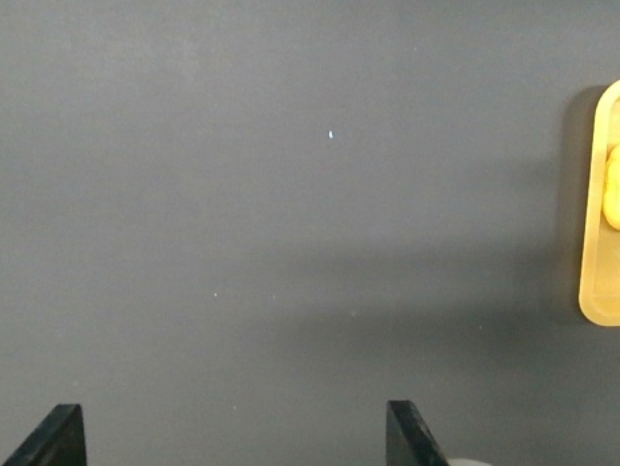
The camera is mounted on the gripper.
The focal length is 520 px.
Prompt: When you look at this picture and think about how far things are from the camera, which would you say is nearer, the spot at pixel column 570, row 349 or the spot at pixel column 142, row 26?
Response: the spot at pixel column 142, row 26

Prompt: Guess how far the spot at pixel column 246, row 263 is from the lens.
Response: 58.5 centimetres

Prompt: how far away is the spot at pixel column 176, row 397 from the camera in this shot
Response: 61.7 centimetres

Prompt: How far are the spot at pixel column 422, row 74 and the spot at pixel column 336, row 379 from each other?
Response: 35.8 centimetres

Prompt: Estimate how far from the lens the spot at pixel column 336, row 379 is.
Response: 62.0 centimetres

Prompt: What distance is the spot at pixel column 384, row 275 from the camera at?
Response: 59.5 centimetres

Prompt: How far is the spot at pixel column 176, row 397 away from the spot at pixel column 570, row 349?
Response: 47.0 centimetres

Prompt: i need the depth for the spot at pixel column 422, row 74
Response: 55.1 centimetres

